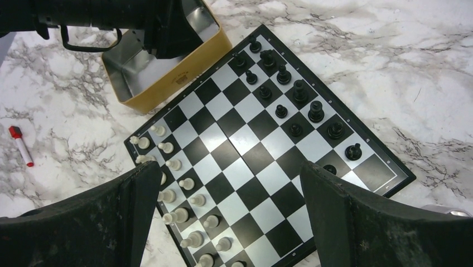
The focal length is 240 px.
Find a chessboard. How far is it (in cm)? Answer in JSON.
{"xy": [256, 119], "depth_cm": 32.5}
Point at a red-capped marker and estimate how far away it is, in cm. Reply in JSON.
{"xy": [15, 133], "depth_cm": 47.5}
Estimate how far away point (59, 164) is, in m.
0.438
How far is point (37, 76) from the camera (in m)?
0.514
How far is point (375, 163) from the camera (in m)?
0.272
